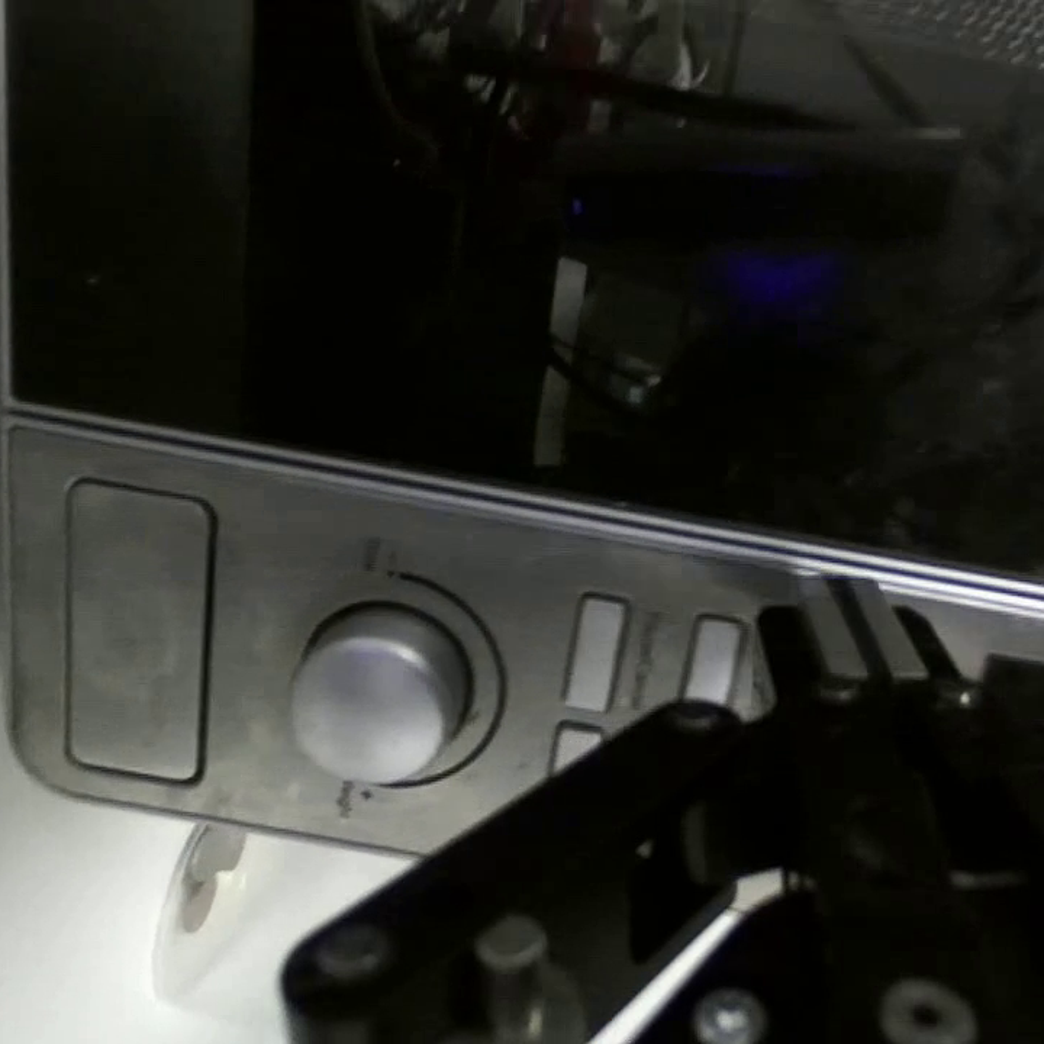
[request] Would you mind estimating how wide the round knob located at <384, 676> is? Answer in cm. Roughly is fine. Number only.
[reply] 3
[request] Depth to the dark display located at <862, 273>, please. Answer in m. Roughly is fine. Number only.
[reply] 0.18
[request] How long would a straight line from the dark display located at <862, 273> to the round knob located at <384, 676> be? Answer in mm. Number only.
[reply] 110
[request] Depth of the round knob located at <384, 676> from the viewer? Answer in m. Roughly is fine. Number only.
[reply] 0.19
